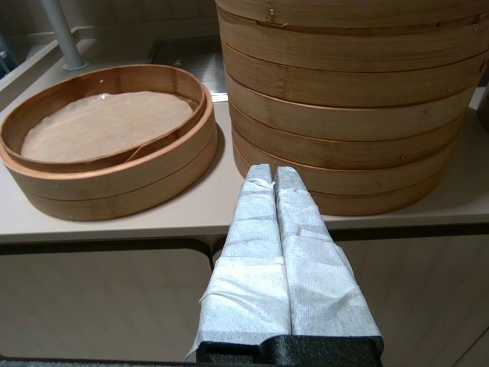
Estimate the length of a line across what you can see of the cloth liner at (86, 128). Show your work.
Actual span ≈ 23.5 cm
Edge pixels: (22, 144), (188, 104)
Span in the image = √((188 - 22)² + (144 - 104)²) = 171 px
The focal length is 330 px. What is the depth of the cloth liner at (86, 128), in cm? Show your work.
Depth = focal length · actual span / span in the image = 330 · 23.5 / 171 = 45.4 cm
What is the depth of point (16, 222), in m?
0.392
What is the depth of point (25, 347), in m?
0.578
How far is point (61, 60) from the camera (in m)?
0.801
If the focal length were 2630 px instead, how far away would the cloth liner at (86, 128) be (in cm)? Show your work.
Depth = focal length · actual span / span in the image = 2630 · 23.5 / 171 = 361.4 cm
